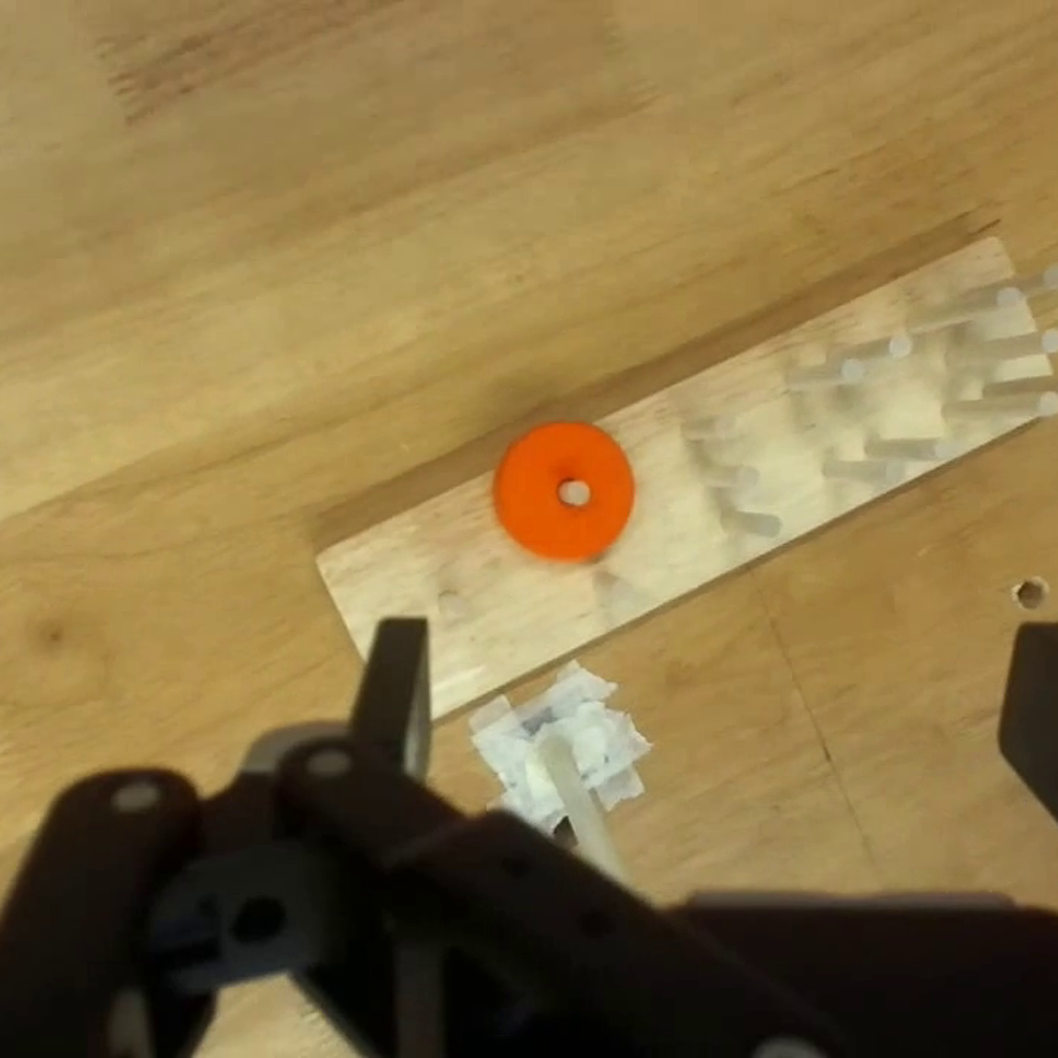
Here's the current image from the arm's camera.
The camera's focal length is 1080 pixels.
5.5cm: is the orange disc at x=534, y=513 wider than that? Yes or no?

no

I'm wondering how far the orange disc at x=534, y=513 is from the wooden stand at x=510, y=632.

Approximately 3cm.

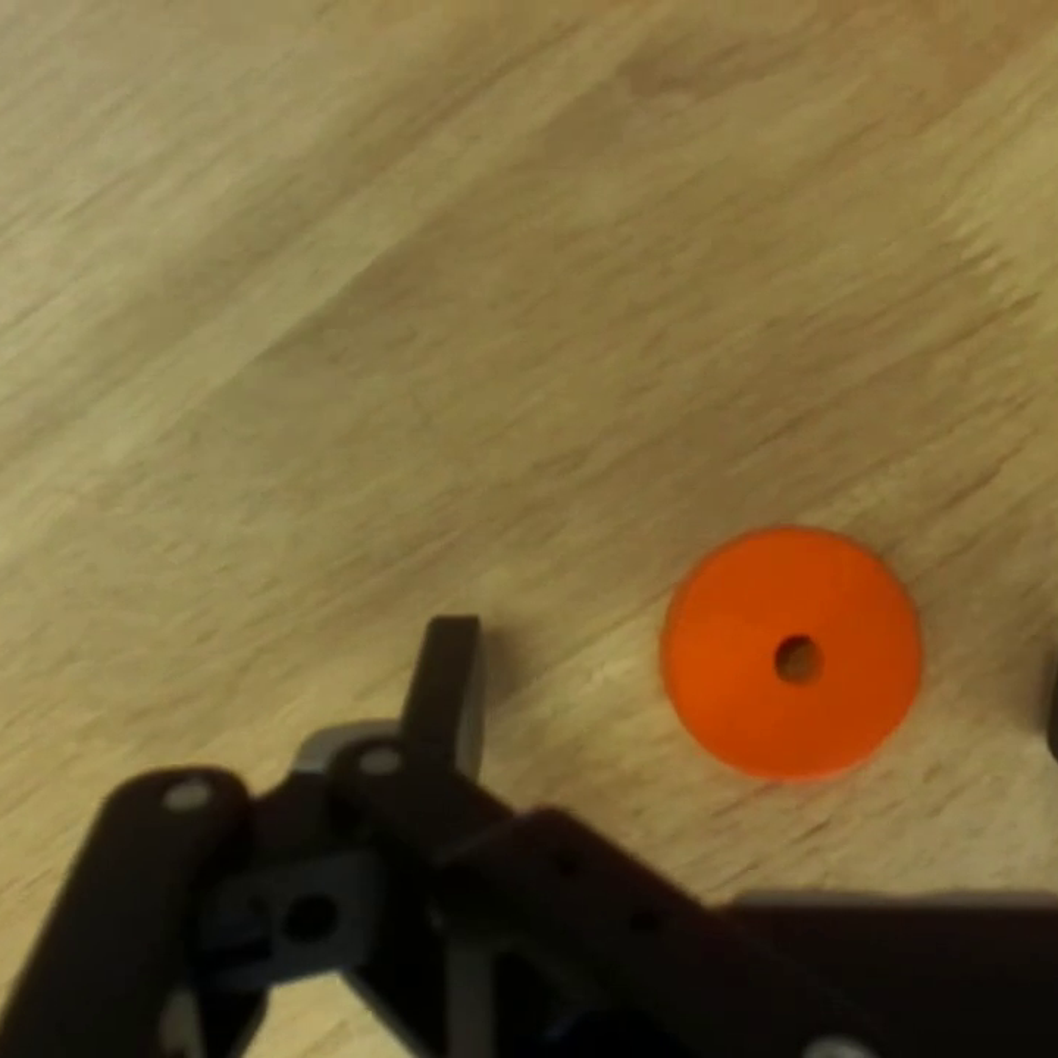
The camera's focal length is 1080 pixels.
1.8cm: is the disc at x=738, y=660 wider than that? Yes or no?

yes

